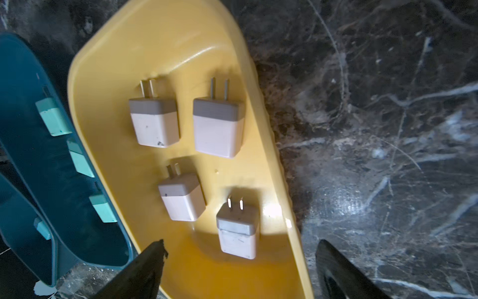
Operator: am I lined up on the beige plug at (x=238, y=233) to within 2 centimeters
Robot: no
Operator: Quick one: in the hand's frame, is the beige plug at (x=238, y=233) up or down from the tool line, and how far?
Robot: 6 centimeters down
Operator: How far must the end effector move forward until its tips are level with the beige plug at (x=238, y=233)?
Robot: 5 centimeters
